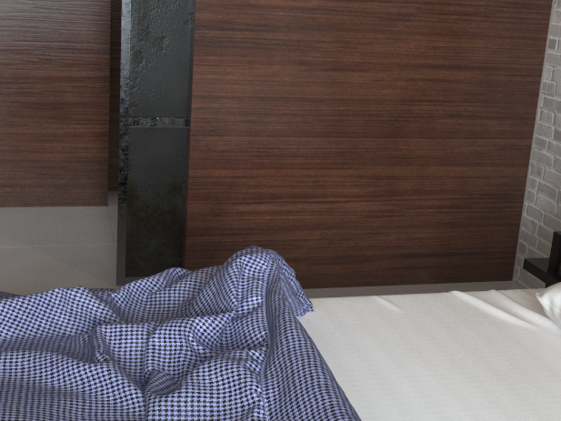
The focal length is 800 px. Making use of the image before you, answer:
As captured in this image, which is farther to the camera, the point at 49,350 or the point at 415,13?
the point at 415,13

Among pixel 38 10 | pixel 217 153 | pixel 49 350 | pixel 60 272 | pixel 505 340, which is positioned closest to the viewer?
pixel 49 350

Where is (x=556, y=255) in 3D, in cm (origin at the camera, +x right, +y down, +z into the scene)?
(101, 16, 296)

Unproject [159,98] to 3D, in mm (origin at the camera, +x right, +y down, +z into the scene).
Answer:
(-478, -442, 3142)

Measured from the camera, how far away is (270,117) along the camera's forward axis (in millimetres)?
3185

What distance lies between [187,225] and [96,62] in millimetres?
1359

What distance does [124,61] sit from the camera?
3.06 m

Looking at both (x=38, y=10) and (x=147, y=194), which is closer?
(x=147, y=194)

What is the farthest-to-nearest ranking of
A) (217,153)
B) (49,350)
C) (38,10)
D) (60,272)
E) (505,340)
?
(38,10)
(60,272)
(217,153)
(505,340)
(49,350)

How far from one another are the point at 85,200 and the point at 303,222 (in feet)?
4.96

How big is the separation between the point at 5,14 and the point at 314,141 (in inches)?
70.9

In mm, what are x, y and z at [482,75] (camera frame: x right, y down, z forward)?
(850, -568, 3372)

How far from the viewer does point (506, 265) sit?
3.69 m

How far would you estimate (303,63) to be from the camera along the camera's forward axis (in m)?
3.15

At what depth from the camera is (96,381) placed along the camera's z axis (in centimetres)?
156

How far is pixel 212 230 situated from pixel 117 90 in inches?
62.4

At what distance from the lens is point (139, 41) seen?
10.0 ft

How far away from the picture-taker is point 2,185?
165 inches

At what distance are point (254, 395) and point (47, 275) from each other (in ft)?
7.04

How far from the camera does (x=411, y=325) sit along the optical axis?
2.13 metres

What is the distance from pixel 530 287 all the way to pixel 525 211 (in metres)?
0.34

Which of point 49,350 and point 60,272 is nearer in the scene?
point 49,350

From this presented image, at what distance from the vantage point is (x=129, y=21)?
9.91 feet
